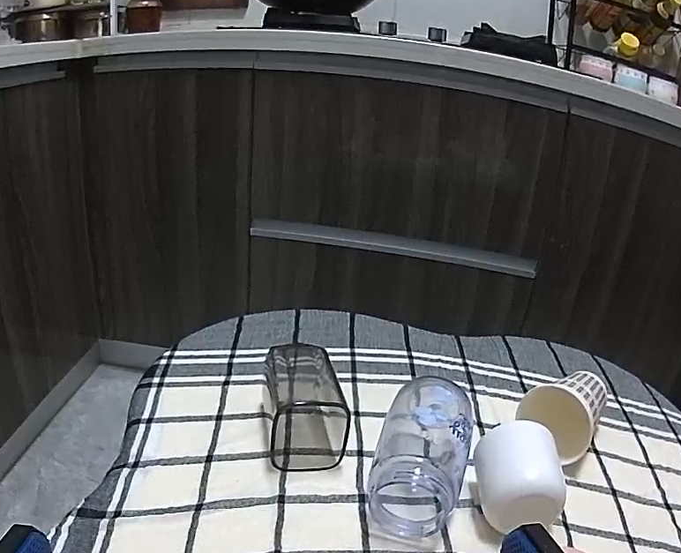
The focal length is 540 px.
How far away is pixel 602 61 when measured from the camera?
114.6 cm

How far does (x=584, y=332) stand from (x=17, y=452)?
1.233m

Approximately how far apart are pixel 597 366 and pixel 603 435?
143mm

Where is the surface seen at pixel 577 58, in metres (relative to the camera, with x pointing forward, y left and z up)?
(1.180, -0.592, 0.561)

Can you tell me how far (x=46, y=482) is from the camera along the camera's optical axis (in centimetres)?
90.9

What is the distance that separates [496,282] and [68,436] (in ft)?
3.207

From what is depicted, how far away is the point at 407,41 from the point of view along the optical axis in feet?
2.970

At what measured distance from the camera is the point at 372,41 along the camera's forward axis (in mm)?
915

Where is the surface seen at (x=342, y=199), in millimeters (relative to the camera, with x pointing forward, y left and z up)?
(1062, -6, 152)

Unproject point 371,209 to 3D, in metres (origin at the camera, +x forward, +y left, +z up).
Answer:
(1.063, -0.063, 0.133)

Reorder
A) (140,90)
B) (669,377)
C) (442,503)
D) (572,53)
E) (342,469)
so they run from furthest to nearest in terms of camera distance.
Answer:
(572,53)
(669,377)
(140,90)
(342,469)
(442,503)

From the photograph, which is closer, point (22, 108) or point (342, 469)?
point (342, 469)

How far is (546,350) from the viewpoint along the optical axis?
2.039 feet

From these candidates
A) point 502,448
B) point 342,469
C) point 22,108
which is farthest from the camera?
point 22,108

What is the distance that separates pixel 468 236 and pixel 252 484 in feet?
2.589

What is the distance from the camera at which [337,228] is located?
1.086m

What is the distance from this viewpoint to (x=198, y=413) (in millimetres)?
449

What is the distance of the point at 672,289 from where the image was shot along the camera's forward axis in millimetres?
1023

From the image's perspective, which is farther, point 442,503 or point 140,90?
point 140,90

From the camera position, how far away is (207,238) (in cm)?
112.6

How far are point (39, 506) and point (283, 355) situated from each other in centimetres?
76.4

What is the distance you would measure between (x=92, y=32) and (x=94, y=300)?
79.7 centimetres
